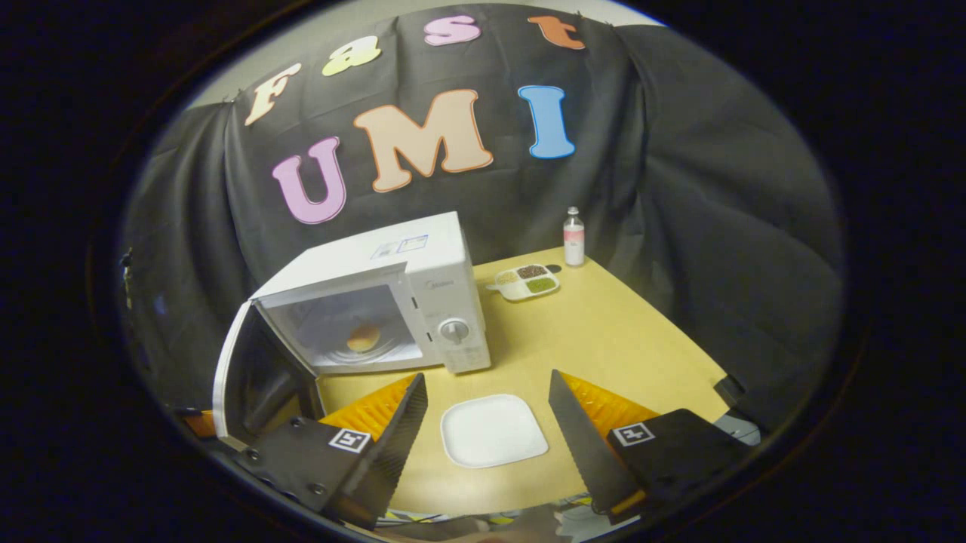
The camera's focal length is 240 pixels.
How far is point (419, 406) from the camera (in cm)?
11.8
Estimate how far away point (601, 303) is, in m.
0.51
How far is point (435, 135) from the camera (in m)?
0.56
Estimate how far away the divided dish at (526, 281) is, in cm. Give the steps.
Physical span ≈ 17.0 cm
Opposite edges: (495, 290), (554, 275)
Span in pixels = sqrt((554 - 495)^2 + (290 - 275)^2) = 61 px
Distance from the camera = focal length * physical span / span in pixels = 240 * 17.0 / 61 = 66.9 cm
